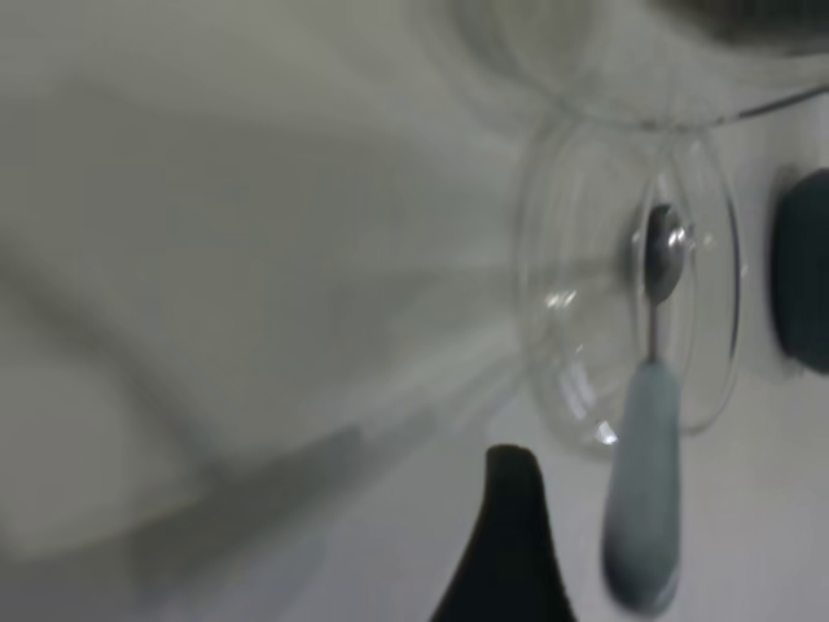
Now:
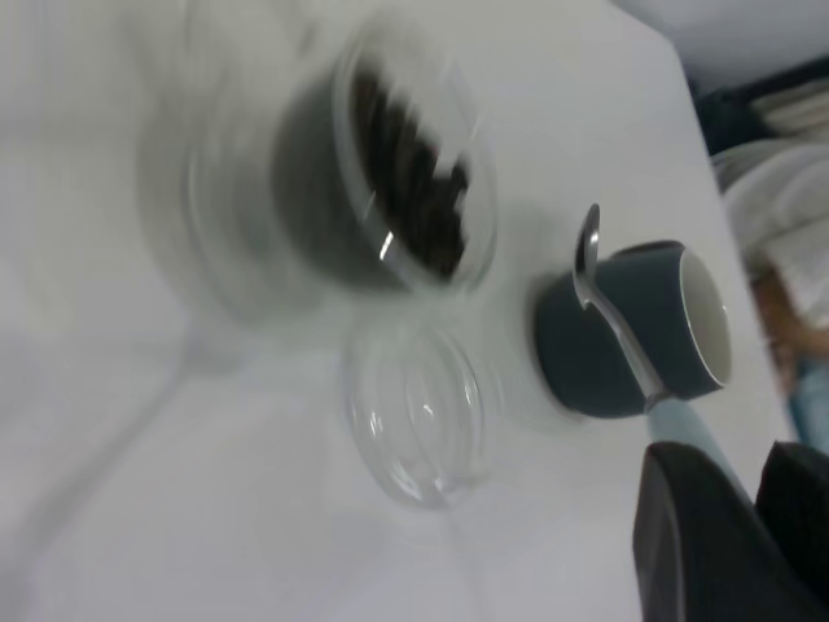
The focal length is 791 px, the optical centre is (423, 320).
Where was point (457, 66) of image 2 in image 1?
out of view
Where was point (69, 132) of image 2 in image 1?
out of view
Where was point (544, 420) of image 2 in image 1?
[756, 353]
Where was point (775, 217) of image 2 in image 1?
out of view
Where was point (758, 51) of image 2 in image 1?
out of view
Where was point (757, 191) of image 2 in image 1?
out of view
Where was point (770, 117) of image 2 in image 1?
out of view
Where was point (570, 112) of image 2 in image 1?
out of view
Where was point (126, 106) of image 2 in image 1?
out of view
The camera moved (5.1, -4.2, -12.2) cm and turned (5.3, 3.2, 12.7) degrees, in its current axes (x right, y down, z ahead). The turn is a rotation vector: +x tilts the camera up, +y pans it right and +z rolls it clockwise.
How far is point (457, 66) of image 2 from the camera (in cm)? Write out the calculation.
Same point in image 1: out of view, so can't triangulate
Depth by eye ≈ 46.6 cm
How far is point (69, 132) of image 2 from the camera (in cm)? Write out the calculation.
Same point in image 1: out of view, so can't triangulate
Depth by eye ≈ 25.0 cm
